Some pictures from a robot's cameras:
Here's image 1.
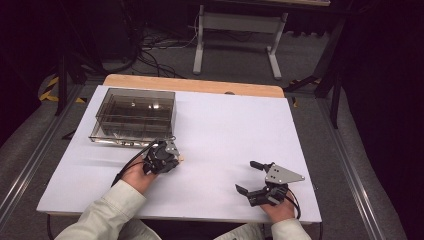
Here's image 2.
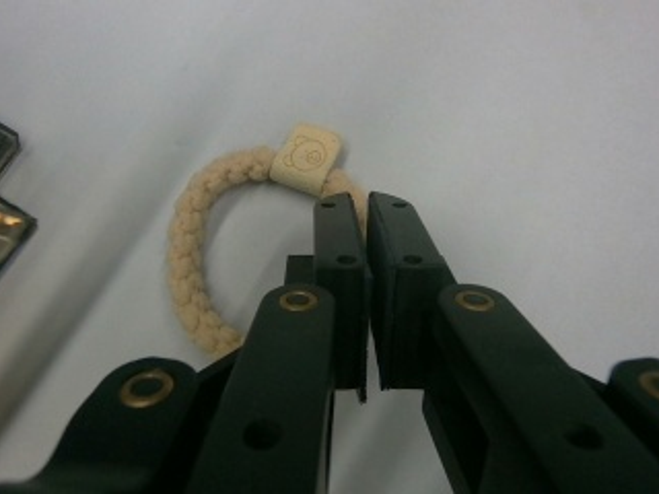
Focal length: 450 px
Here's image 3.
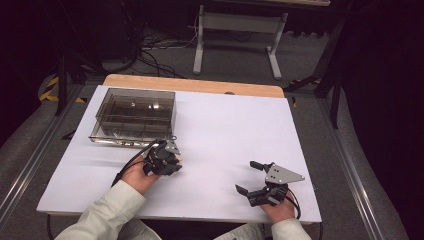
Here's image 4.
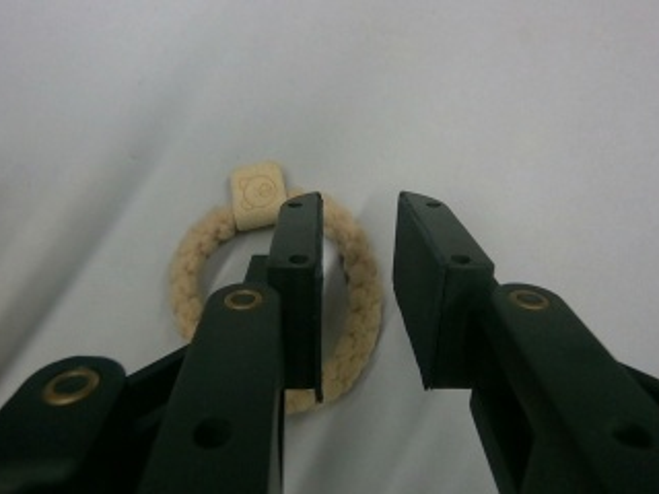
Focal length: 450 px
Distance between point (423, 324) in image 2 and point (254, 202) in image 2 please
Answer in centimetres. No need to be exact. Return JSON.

{"estimate_cm": 6}

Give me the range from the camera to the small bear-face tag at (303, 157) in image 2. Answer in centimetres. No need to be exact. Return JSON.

{"estimate_cm": 12}

